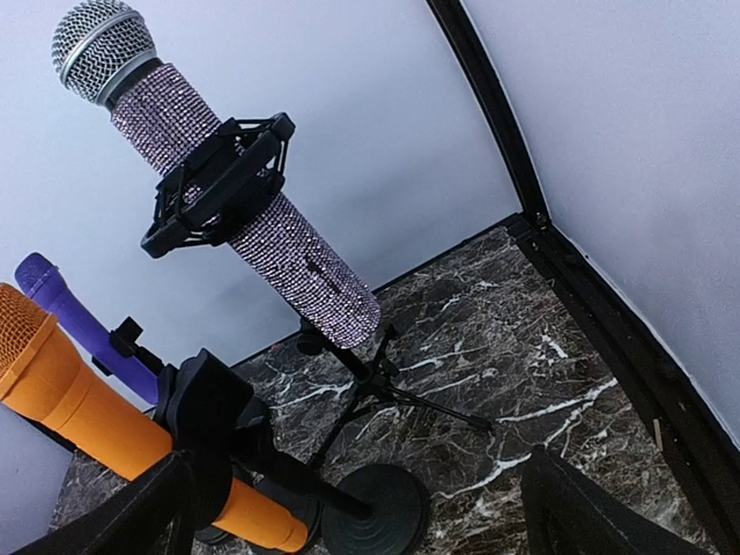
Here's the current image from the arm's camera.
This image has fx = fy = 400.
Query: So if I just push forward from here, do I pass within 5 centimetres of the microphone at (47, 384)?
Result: no
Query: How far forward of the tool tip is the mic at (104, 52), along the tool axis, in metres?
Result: 0.096
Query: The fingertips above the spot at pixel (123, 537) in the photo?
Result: yes
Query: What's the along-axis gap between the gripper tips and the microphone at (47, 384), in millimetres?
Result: 29
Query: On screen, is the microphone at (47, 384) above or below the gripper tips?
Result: above
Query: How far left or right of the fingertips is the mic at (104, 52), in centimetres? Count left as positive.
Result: +11.2
